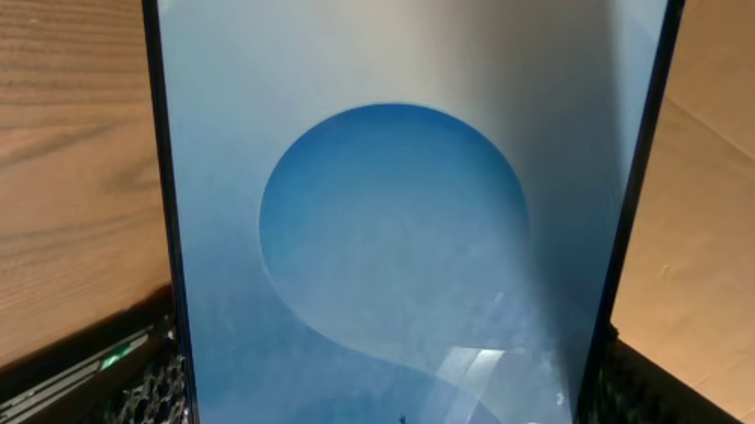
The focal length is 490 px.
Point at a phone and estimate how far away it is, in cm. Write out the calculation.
Location: (410, 59)
Edge pixels: (164, 186), (639, 186)
Apparent size = 639 − 164 = 475 px
True size ≈ 7.6 cm
Distance from the camera = focal length × true size ÷ apparent size = 490 × 7.6 ÷ 475 = 7.8 cm
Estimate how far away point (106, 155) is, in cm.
25.4
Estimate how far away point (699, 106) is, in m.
0.747
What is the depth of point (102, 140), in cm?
24.5
